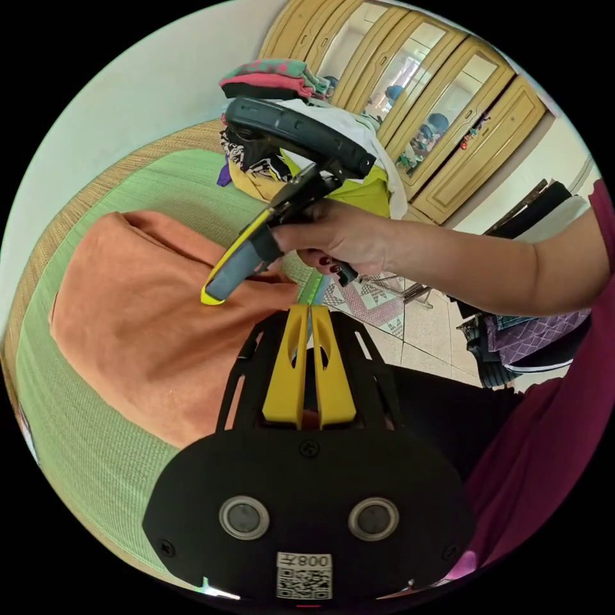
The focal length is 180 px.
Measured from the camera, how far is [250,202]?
0.457m

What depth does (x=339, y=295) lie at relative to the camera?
4.552ft

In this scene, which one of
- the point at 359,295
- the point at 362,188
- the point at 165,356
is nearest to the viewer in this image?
the point at 165,356

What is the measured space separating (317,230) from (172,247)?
0.278m

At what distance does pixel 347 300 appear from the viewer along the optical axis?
140.6 centimetres

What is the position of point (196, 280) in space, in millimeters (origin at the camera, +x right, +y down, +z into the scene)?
(-186, -52, 256)

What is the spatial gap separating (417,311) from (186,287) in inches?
77.42

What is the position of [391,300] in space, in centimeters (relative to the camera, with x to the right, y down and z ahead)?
(76.2, -10.8, 159.4)

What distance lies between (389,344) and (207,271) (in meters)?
1.467

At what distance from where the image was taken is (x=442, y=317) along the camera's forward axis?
1845mm

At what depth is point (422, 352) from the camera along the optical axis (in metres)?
1.532

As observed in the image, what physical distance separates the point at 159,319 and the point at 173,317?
0.024 m

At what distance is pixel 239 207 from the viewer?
17.27 inches

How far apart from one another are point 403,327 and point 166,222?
1760 mm

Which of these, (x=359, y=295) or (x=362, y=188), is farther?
(x=359, y=295)

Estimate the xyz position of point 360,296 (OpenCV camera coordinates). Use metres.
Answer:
(0.417, -0.128, 1.463)

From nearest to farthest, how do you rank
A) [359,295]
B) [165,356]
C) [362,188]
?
1. [165,356]
2. [362,188]
3. [359,295]

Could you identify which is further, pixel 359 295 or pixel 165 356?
pixel 359 295

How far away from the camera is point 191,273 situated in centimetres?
25.3

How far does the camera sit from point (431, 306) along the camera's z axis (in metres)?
1.807

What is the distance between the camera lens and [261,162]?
1.430 ft

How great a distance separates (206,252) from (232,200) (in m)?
0.297
